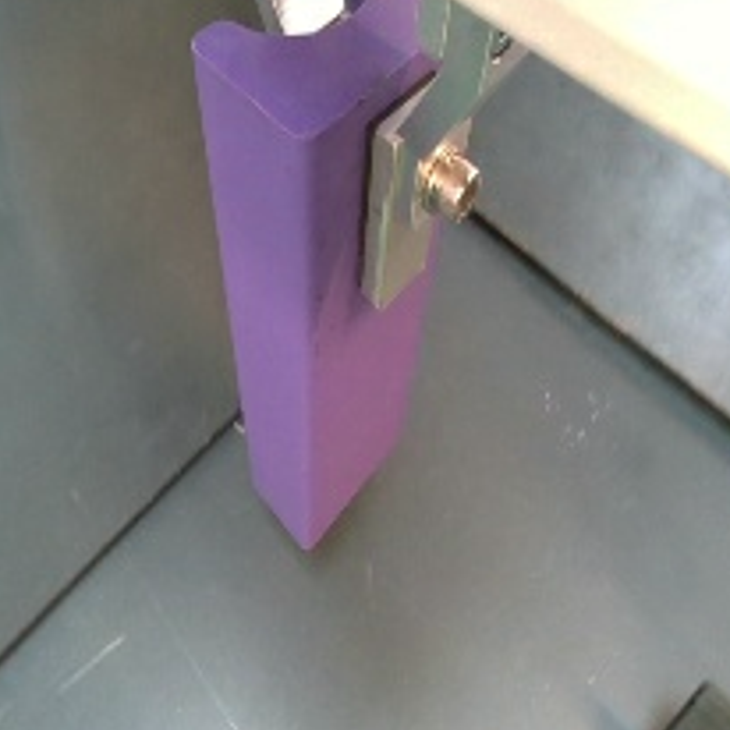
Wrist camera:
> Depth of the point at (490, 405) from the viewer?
About 306 mm.
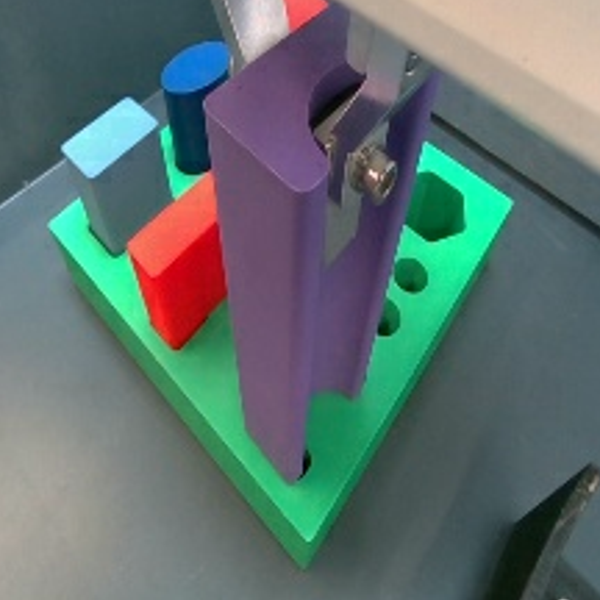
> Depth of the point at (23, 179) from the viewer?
About 364 mm.
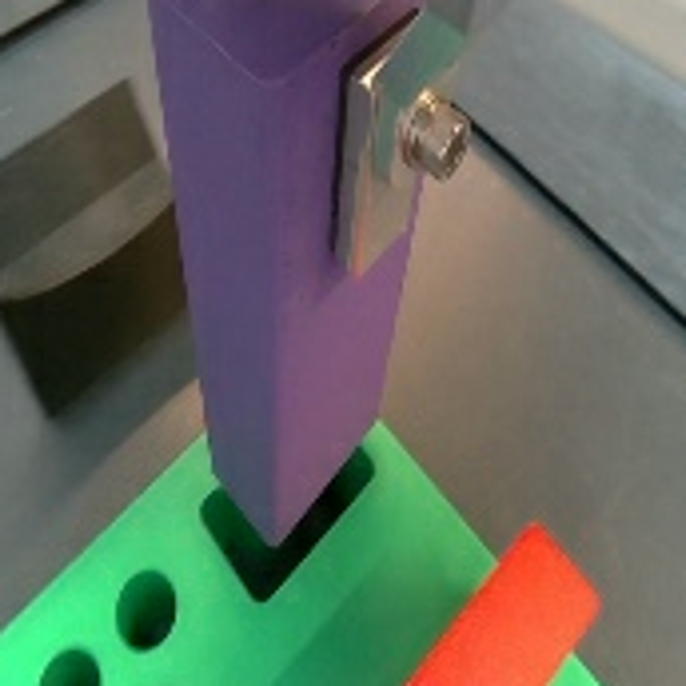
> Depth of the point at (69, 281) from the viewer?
About 268 mm.
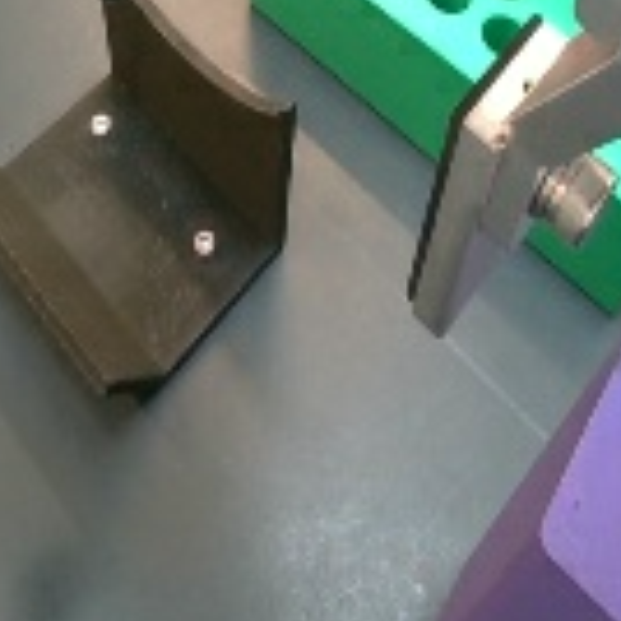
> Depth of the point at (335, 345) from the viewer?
About 328 mm.
